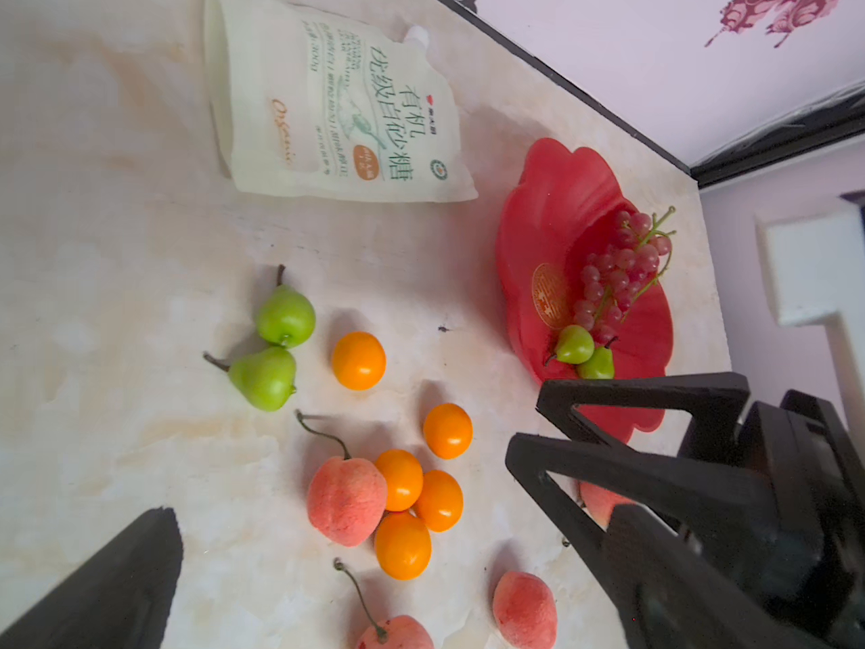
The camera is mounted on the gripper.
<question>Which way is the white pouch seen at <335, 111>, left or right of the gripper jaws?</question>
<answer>The white pouch seen at <335, 111>? left.</answer>
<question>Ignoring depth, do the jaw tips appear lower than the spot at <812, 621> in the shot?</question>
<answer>No.</answer>
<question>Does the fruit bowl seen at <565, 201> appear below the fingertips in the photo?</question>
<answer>No.</answer>
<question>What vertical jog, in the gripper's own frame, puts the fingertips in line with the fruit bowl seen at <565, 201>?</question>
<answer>In the gripper's frame, the vertical correction needed to align with the fruit bowl seen at <565, 201> is 5.2 cm down.</answer>
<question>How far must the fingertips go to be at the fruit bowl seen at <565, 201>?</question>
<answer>roughly 41.4 cm</answer>
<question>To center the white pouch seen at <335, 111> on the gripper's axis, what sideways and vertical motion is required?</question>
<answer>It's 3.3 cm left and 4.2 cm up in the gripper's frame.</answer>
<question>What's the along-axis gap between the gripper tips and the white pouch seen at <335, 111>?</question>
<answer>Around 26.8 cm to go.</answer>
